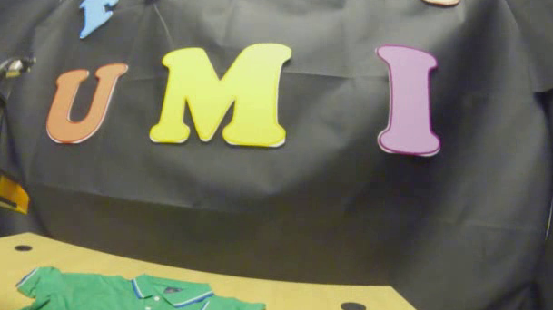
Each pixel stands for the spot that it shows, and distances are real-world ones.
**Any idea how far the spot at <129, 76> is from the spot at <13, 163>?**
55.7 cm.

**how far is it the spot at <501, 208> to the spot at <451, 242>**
17.3 cm.

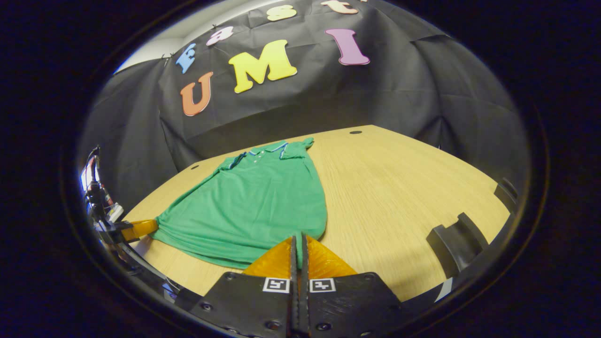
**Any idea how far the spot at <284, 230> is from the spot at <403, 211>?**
16.3 cm.

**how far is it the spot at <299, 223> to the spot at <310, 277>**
11.6 cm.

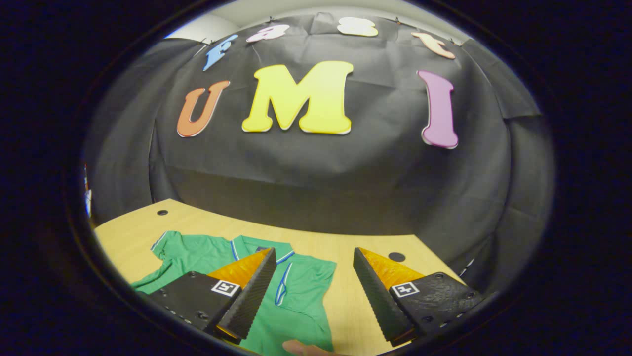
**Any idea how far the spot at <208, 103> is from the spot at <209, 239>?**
59.8 cm.

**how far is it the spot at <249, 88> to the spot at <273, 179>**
40.0 cm.

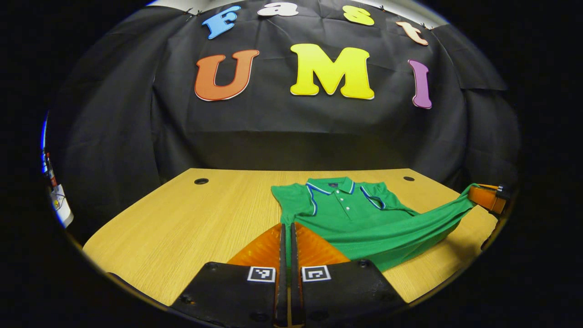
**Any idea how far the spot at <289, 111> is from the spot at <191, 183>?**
46.5 cm.

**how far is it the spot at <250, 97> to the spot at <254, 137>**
18.5 cm.

